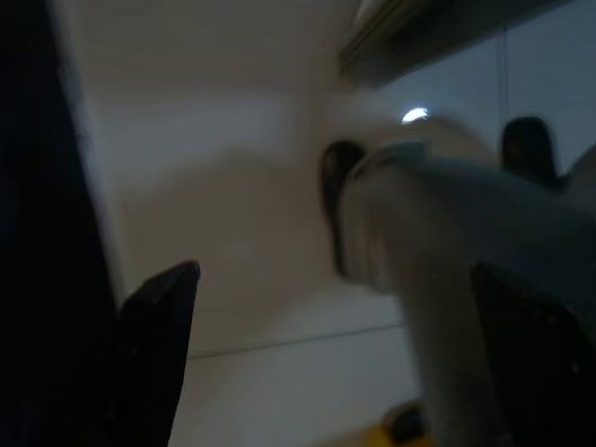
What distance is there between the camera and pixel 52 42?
0.491 m

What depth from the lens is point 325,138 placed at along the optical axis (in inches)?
22.90

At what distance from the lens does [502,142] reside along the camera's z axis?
1.939 feet

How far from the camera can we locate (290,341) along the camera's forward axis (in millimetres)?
629

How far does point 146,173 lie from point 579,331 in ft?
1.787

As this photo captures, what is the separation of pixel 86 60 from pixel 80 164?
121 mm

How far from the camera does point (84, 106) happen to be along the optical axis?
535 mm

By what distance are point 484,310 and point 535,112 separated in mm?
588

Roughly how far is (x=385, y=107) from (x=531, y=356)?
52.9 cm

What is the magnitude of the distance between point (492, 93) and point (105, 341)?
24.18 inches

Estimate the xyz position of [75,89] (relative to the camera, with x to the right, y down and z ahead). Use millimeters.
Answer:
(-260, -156, 531)

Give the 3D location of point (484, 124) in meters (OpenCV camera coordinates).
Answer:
(0.247, -0.131, 0.594)

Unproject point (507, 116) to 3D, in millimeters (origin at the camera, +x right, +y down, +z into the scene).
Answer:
(277, -141, 594)

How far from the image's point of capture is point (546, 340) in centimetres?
7.8

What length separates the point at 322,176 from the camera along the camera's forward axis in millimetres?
592

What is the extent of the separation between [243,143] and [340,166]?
0.126 metres

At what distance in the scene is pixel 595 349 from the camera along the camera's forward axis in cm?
7.3

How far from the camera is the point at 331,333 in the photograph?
2.066ft
